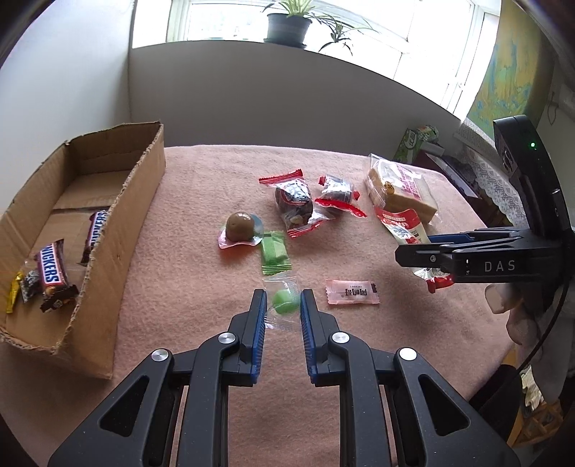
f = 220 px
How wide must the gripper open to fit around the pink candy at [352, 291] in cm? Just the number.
1.9
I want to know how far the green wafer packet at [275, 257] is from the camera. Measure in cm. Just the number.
18.1
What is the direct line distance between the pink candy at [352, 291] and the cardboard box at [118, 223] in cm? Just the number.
18.0
